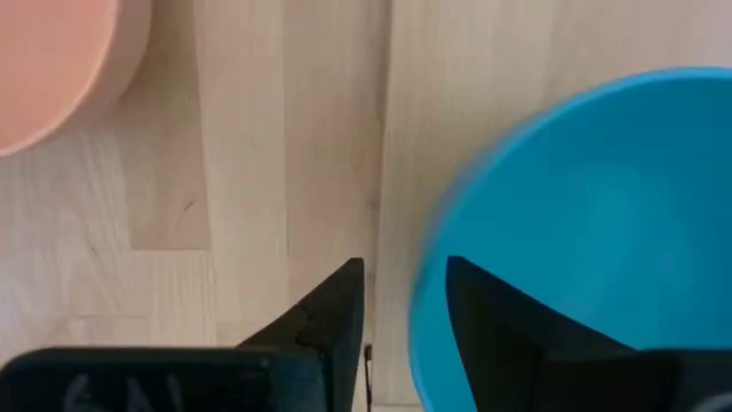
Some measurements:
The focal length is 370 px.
Let me know the depth of point (603, 216). In millimetres, please. Format: JSON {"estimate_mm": 161}
Give me the range from the camera to point (195, 102). In millimetres, please. Format: JSON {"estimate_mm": 203}
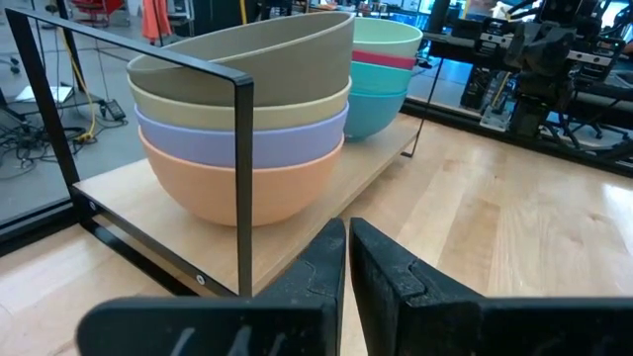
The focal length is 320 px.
Let me know the depth of point (205, 48). In millimetres, please. Format: JSON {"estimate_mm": 260}
Give me the range from the camera to point (198, 260). In millimetres, please. Format: JSON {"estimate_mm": 220}
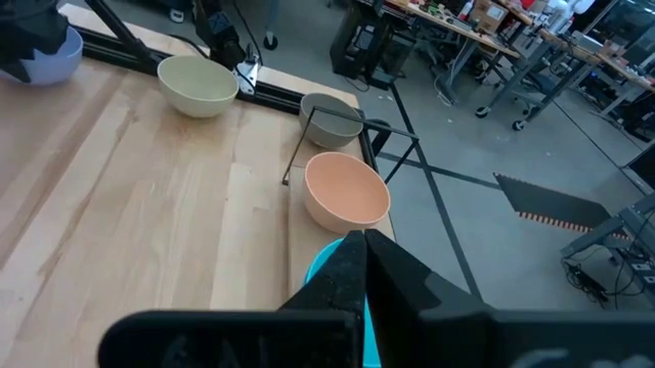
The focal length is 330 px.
Let me know the depth of point (549, 220). In millimetres, please. Format: JSON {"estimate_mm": 2670}
Give me the range from the camera to point (599, 173). In millimetres, please. Format: JSON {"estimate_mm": 3834}
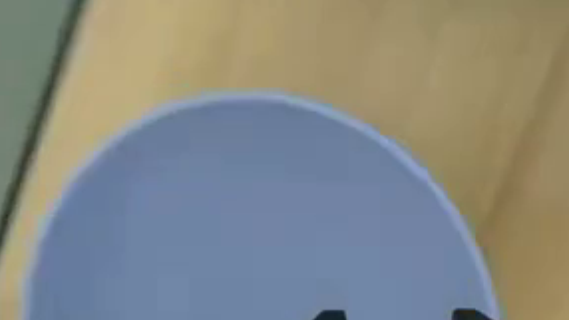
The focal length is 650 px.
Let me know the depth of point (502, 161). In millimetres, please. Format: JSON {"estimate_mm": 252}
Give me the range from the camera to point (66, 197). In millimetres, please. Format: JSON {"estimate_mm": 198}
